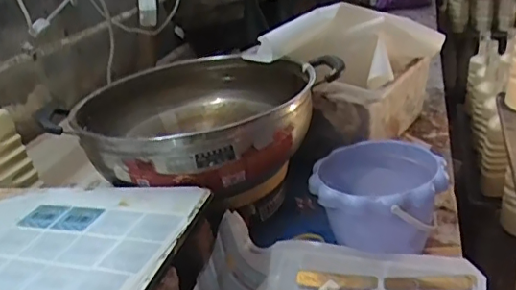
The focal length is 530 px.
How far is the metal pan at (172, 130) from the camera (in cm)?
75.4
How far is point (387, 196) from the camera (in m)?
0.599
